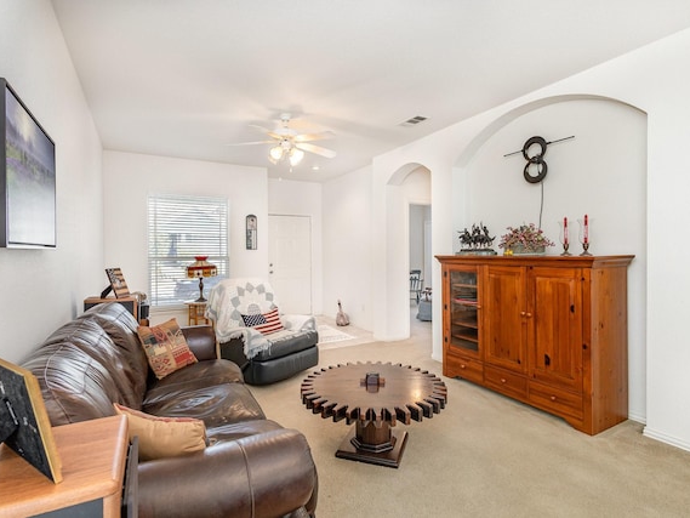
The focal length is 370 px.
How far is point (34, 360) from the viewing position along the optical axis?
142cm

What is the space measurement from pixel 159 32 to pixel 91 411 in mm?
2255

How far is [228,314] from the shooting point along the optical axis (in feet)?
13.2

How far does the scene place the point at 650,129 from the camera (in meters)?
2.58

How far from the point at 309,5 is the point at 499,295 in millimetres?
2658

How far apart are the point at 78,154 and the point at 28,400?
304 cm

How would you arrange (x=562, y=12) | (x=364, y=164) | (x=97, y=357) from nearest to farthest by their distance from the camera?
(x=97, y=357), (x=562, y=12), (x=364, y=164)

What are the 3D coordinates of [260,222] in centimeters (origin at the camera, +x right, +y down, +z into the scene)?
(-140, -60, 623)

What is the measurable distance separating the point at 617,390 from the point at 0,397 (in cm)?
347

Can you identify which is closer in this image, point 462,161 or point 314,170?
point 462,161

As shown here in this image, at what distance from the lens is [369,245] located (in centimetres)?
611

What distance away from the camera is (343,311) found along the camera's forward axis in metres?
6.76

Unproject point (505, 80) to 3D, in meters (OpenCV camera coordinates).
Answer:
(1.33, -1.47, 3.05)

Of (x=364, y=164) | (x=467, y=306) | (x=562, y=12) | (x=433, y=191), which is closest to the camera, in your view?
(x=562, y=12)

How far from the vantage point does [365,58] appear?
2.67 metres

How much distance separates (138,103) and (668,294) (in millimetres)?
4606

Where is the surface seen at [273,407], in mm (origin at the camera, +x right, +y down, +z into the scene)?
(-599, 1245, 3159)

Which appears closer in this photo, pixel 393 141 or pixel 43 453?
pixel 43 453

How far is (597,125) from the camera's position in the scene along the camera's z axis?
3022 millimetres

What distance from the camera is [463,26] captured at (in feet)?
7.55

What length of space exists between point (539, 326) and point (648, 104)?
1.79 m

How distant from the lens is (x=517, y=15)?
7.22ft

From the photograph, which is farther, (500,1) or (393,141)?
(393,141)
